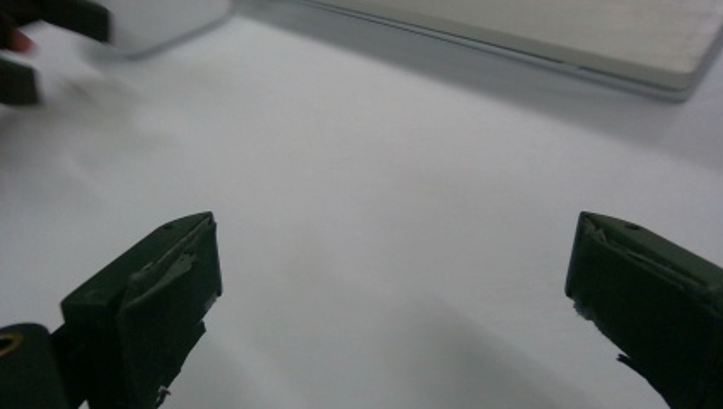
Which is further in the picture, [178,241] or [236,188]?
[236,188]

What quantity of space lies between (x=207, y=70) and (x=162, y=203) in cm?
14.3

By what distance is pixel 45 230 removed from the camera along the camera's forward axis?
0.686 feet

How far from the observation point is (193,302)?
0.076 meters

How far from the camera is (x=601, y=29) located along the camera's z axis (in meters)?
0.216

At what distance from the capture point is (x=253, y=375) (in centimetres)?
14.1

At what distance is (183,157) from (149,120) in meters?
0.063

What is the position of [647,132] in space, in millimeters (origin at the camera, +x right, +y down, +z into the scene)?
(142, -36, 183)

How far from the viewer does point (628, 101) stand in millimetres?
197

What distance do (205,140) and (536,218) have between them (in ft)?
0.658

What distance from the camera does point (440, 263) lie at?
0.158 meters

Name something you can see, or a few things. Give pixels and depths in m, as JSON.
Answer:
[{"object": "dish", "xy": [161, 23], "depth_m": 0.325}]

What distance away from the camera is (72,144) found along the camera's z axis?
26.0 cm

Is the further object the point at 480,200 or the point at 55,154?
the point at 55,154

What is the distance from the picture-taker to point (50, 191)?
230 mm

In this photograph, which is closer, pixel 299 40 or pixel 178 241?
pixel 178 241

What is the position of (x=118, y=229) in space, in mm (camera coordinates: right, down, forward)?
(-133, 14, 201)

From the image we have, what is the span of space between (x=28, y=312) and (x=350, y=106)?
0.657 ft
